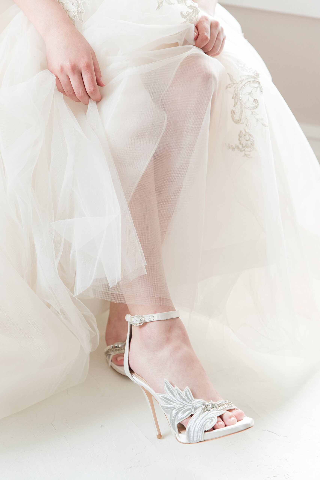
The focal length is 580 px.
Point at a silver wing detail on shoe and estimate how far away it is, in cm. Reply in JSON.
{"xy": [192, 407], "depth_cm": 78.6}
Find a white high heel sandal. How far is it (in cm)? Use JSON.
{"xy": [181, 399], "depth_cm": 79.6}
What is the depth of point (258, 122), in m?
0.929
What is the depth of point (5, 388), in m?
0.811
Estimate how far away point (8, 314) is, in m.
0.808
